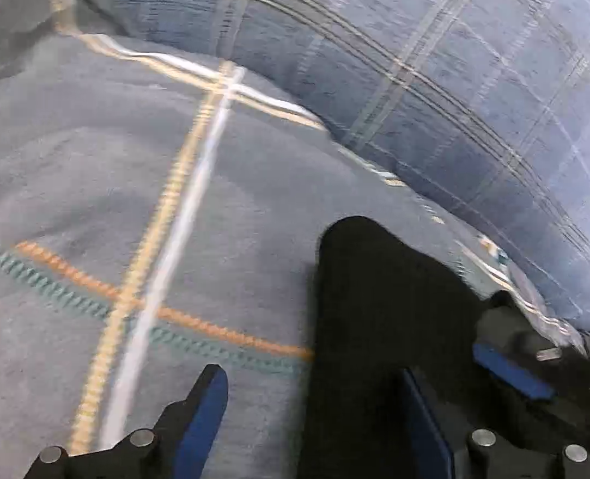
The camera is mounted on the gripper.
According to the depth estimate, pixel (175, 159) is 0.166 m from the camera.
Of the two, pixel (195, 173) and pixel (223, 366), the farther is pixel (195, 173).
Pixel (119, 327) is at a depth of 0.106 m.
